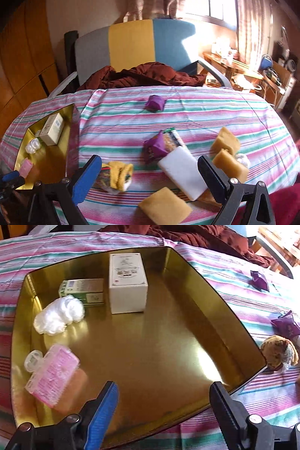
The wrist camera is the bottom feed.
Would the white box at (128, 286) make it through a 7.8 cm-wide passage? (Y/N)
Y

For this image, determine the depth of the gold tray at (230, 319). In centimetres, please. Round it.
23 cm

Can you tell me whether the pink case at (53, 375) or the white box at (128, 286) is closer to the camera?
the pink case

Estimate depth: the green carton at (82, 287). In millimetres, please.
232 mm

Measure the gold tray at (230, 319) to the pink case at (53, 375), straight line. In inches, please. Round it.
9 in

